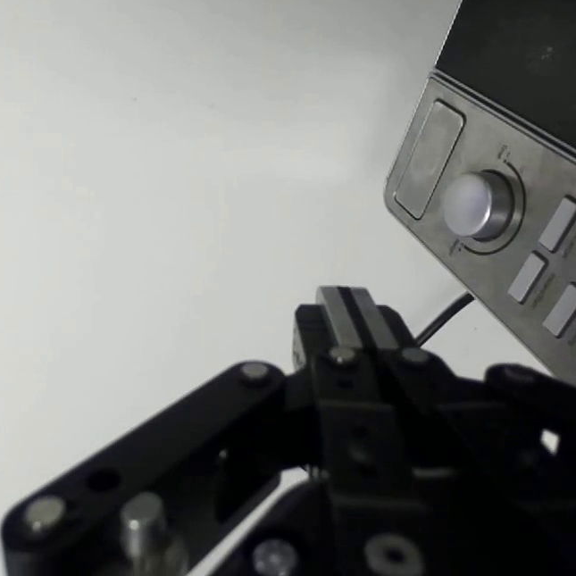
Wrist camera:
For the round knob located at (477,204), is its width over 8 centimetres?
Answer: no
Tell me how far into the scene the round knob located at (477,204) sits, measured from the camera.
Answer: approximately 27.4 centimetres
